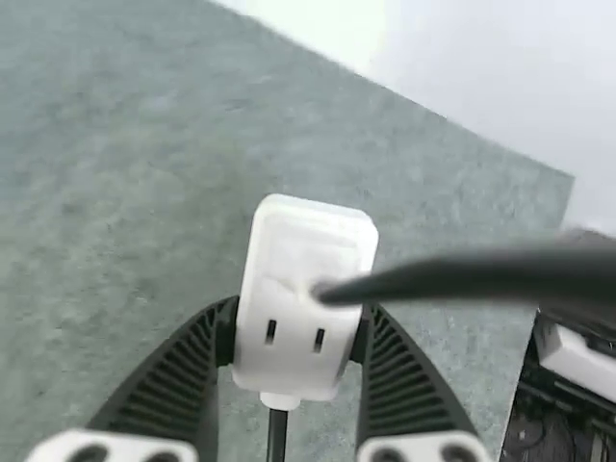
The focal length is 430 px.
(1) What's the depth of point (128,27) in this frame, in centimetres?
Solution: 33.6
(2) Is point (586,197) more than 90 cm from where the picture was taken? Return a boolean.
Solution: False
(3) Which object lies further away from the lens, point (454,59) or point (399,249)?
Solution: point (454,59)
